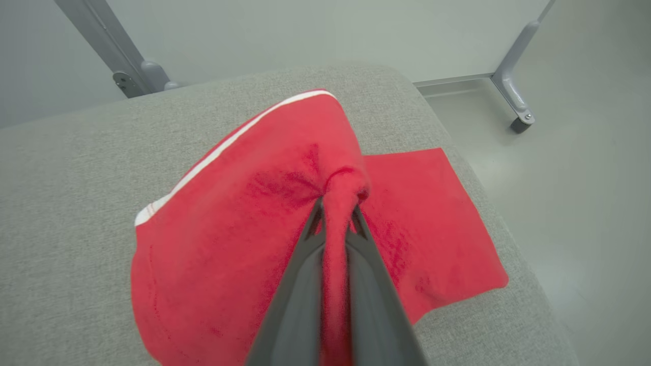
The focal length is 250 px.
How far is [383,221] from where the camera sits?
185mm

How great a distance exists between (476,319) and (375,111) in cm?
21.6

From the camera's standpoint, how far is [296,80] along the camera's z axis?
295mm

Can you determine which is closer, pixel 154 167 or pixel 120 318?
pixel 120 318

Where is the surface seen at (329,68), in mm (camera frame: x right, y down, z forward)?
(7, -141, 310)

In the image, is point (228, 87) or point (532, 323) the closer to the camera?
point (532, 323)

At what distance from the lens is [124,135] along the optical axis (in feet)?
0.779

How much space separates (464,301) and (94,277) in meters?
0.287

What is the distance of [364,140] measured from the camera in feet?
0.840

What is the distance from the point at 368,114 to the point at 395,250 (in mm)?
158

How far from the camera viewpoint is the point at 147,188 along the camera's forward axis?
214mm

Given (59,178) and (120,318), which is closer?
(120,318)

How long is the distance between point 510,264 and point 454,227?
73 mm

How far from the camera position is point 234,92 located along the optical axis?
0.900 feet

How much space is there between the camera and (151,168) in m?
0.224

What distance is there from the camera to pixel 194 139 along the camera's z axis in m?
0.241

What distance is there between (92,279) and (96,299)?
0.016 m

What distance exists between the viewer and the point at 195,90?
10.68 inches

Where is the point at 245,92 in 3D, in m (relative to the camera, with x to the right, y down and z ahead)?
(-0.087, -0.099, 0.275)

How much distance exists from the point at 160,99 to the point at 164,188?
0.111 m

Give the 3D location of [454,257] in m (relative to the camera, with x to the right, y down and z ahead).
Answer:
(0.095, 0.056, 0.181)
